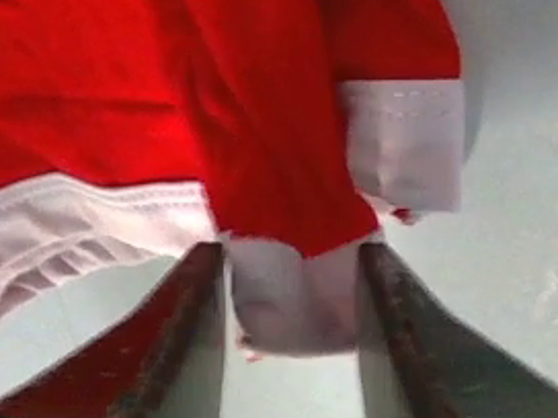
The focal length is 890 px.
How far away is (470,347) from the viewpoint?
9.7cm

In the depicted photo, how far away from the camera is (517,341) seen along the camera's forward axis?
0.569 feet

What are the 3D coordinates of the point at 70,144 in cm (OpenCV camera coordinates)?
(-4.6, -1.4, 19.5)

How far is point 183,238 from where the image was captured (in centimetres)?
19.9

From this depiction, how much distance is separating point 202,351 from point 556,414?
0.04 m

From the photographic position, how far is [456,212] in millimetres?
162

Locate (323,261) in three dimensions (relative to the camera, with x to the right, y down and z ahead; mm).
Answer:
(7, 8, 142)

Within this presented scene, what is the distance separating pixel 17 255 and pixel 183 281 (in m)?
0.11

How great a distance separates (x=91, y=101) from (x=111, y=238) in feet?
0.13

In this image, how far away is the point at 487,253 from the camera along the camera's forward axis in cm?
16.4

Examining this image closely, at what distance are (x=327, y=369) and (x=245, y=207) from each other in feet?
0.29

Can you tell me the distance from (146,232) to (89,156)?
0.073 ft

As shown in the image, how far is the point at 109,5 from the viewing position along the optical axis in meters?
0.17

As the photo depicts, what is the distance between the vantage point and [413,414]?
80 mm

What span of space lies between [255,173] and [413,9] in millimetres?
35

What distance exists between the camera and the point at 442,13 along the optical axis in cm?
13.4

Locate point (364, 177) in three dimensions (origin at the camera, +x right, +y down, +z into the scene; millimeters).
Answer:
(14, -5, 146)

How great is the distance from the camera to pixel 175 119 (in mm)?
177
